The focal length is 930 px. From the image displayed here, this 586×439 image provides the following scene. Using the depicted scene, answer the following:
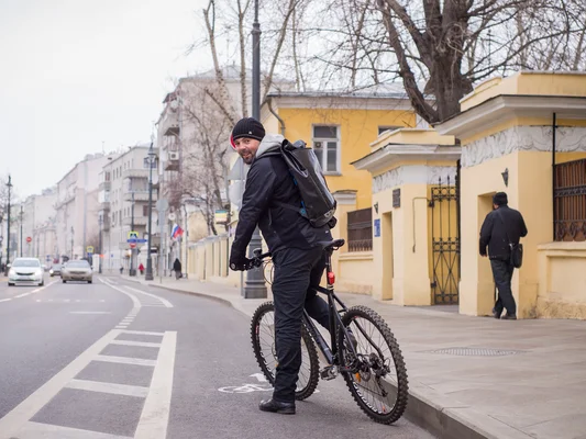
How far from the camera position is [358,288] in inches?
1021

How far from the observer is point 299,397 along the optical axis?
7.05 meters

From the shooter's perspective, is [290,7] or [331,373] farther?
[290,7]

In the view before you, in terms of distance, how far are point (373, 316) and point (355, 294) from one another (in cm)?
1978

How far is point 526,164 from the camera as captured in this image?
46.8 ft

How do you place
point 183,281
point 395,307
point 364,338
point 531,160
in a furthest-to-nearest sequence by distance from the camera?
point 183,281 → point 395,307 → point 531,160 → point 364,338

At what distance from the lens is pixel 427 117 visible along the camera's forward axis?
68.0 ft

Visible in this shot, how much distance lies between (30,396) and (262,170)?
8.33 feet

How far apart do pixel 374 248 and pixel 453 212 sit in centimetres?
331

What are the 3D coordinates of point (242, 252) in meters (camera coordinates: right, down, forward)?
(-0.35, 0.23, 6.47)

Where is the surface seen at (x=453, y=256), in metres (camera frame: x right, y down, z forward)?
(3.41, 0.78, 19.74)

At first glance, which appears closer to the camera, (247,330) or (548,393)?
(548,393)

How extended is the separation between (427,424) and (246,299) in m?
18.5

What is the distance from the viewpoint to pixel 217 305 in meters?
24.4

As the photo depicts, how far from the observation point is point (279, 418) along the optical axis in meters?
6.29

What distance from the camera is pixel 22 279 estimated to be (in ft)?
145

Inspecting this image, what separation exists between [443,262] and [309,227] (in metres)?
13.8

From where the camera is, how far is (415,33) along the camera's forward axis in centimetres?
1916

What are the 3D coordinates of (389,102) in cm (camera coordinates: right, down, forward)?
(374, -452, 3590)

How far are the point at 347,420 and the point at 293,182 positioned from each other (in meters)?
1.67

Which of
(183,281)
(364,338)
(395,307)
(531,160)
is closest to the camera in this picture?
(364,338)

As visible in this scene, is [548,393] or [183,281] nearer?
[548,393]

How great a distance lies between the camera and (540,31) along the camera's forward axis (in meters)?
18.0
